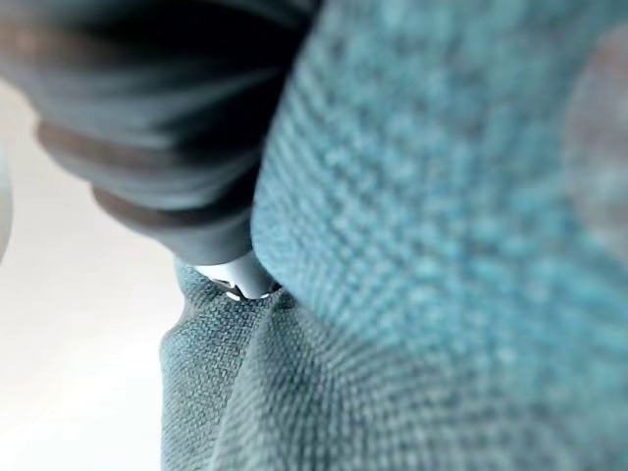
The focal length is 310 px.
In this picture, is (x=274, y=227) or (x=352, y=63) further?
(x=274, y=227)

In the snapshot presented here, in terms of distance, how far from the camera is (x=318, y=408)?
0.217 ft

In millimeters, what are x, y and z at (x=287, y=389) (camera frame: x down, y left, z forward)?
(31, 3, 70)

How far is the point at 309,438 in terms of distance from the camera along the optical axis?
0.063 meters

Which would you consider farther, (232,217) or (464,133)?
(232,217)

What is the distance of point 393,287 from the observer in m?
0.057

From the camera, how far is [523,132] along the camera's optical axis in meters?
0.041

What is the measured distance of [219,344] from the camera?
0.092m

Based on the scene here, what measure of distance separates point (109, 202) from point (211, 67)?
33 millimetres

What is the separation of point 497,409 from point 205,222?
0.063 metres

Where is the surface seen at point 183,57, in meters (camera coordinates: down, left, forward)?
(-0.034, 0.020, 0.054)

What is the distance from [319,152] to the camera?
0.051 meters

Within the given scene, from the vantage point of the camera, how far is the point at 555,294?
0.044m

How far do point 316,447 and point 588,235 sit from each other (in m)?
0.057

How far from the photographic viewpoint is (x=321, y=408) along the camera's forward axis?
0.216ft

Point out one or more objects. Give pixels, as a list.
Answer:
- blue fabric [442, 195]

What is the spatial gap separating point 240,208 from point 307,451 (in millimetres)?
52

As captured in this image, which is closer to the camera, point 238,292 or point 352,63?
point 352,63
